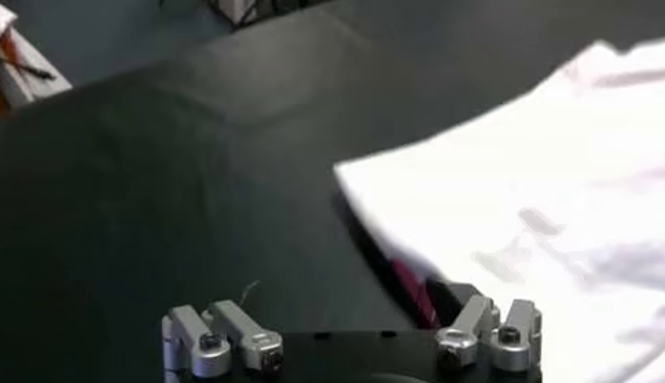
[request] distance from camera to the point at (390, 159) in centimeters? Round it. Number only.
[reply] 31
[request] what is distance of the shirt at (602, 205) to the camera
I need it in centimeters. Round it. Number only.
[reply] 24
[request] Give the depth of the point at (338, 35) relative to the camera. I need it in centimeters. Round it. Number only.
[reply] 49
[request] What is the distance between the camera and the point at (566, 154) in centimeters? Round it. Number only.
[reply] 28
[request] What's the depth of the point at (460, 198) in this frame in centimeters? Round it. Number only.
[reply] 27
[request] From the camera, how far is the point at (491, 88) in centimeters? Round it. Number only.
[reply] 38
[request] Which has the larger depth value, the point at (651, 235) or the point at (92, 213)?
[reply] point at (92, 213)
